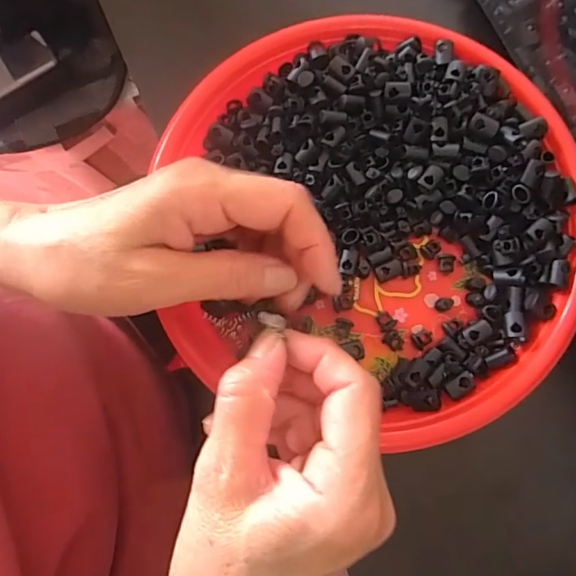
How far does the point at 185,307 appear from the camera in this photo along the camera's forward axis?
26.8cm

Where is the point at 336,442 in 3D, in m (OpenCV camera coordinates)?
(0.018, 0.056, 0.178)

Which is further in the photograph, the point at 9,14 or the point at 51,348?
the point at 9,14

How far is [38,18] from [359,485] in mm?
719

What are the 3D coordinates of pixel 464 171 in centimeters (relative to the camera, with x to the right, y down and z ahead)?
(9.9, -6.5, 26.5)

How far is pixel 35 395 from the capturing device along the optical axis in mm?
308

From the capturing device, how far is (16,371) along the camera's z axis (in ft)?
0.996

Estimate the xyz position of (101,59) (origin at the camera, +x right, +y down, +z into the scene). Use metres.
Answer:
(-0.246, -0.303, 0.648)

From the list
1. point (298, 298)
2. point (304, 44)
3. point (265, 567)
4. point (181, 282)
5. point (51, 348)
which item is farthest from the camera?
point (51, 348)

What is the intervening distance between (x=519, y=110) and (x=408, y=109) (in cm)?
6.3

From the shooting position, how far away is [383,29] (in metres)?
0.282

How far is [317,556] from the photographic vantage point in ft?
0.550

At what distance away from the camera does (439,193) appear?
268 millimetres

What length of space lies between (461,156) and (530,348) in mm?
110

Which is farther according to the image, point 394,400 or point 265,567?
point 394,400

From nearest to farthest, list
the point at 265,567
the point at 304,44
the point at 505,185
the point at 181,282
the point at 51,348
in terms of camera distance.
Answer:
1. the point at 265,567
2. the point at 181,282
3. the point at 505,185
4. the point at 304,44
5. the point at 51,348

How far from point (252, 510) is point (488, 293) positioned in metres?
0.169

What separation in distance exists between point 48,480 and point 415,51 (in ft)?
1.069

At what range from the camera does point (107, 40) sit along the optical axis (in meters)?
0.644

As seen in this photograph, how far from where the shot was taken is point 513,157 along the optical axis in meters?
0.256

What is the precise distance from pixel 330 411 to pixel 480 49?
0.225 m

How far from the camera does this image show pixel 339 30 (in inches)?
11.18

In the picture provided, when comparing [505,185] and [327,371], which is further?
[505,185]
